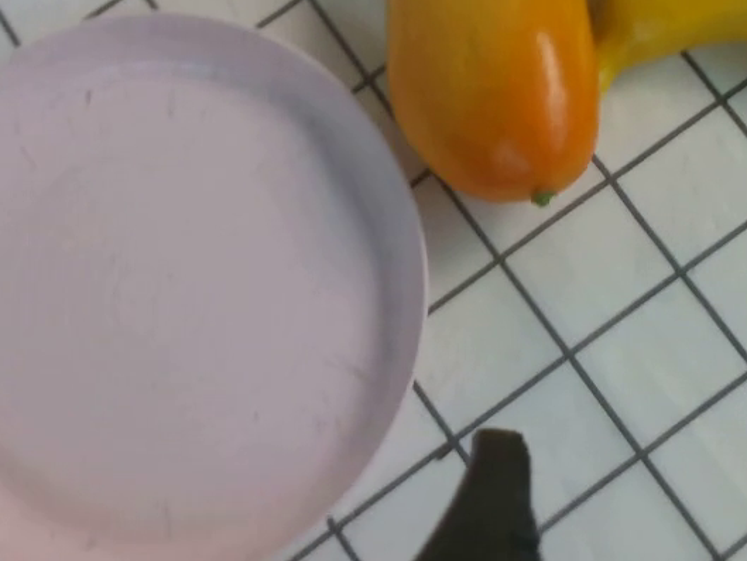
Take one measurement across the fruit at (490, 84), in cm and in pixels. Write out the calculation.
Physical size ≈ 6.5 cm
Opposite edges: (389, 84), (598, 84)
Size in pixels = 598 − 389 = 209 px
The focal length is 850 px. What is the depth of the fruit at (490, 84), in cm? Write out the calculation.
Depth = focal length × physical size / size in pixels = 850 × 6.5 / 209 = 26.4 cm
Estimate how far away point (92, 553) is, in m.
0.283
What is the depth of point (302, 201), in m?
0.301
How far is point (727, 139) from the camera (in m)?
0.297
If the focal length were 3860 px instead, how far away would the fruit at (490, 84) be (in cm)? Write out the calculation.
Depth = focal length × physical size / size in pixels = 3860 × 6.5 / 209 = 120.0 cm
